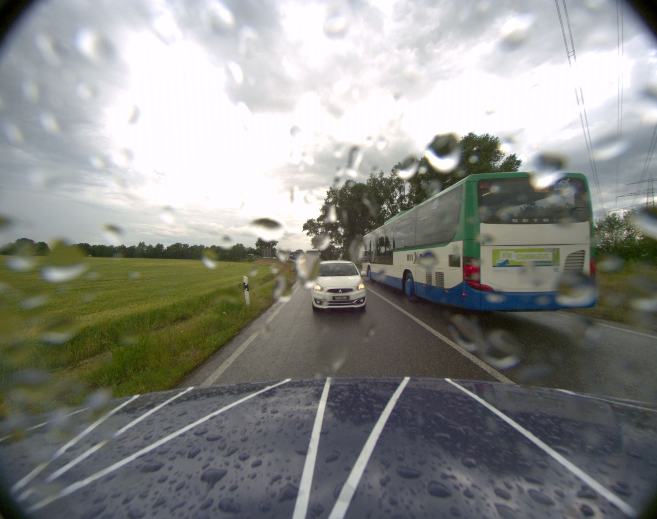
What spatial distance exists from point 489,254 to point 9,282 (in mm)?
35205

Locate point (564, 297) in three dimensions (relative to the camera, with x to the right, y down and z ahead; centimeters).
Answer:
(314, 48, 308)

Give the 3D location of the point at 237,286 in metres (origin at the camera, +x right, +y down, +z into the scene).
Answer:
(-7.00, 1.83, 17.41)

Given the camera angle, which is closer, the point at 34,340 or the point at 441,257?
the point at 441,257

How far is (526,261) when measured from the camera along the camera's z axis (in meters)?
3.15

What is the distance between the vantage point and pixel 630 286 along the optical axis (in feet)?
10.2

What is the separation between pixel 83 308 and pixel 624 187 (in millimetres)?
17309

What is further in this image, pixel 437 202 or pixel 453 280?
pixel 437 202

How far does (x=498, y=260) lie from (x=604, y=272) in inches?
47.2

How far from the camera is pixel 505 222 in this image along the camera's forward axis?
348 centimetres

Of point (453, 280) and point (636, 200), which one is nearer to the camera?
point (636, 200)

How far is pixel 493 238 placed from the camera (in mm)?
3817

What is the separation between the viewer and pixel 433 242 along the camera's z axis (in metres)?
6.10

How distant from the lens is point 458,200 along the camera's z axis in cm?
488

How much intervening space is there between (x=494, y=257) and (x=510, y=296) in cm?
64

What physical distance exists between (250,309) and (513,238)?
6871 mm

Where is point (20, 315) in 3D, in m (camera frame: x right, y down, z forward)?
(-11.89, 2.04, 8.86)

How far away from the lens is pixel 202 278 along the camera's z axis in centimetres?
2688

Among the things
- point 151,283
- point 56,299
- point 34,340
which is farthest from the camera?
point 151,283

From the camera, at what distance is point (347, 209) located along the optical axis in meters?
73.2

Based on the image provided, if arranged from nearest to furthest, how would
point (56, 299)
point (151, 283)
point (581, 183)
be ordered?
point (581, 183), point (56, 299), point (151, 283)

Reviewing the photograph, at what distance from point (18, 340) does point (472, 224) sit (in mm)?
11357

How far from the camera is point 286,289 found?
1220cm
